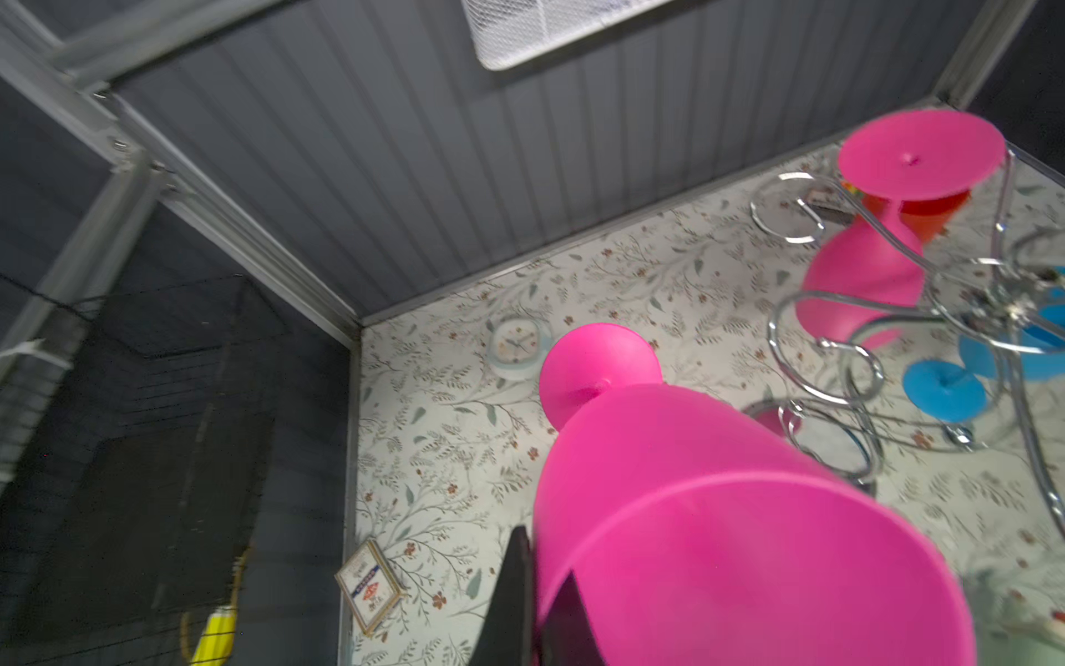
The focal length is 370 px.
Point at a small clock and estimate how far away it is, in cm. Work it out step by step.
Location: (515, 346)
Edges: (503, 379), (532, 316)
Span in pixels = sqrt((532 - 503)^2 + (379 - 316)^2) = 69 px
Actual span ≈ 10.6 cm
Depth = focal length * actual span / span in pixels = 370 * 10.6 / 69 = 56.8 cm
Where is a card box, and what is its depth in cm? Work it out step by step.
Location: (369, 582)
Edges: (352, 555), (385, 615)
Span in pixels = sqrt((385 - 352)^2 + (615 - 555)^2) = 68 px
Actual span ≈ 8.7 cm
Depth = focal length * actual span / span in pixels = 370 * 8.7 / 68 = 47.3 cm
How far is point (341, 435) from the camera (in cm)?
66.8
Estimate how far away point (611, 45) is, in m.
0.50
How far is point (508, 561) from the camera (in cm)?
7.9
